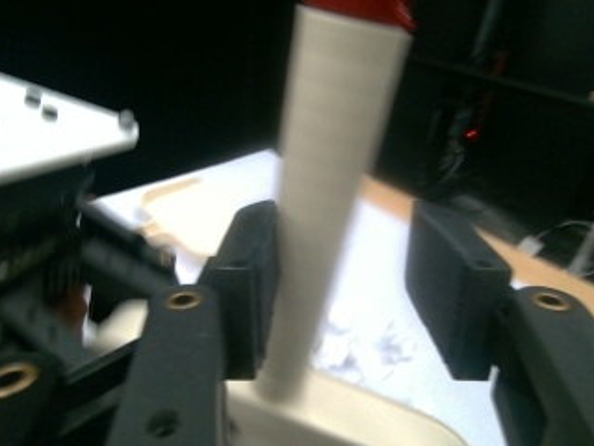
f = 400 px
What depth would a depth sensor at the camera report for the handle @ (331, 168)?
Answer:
About 3.1 inches.
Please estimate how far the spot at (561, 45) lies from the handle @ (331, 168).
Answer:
About 61.5 inches.
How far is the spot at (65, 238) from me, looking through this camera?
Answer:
About 6.7 inches.
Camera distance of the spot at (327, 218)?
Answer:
About 3.3 inches.
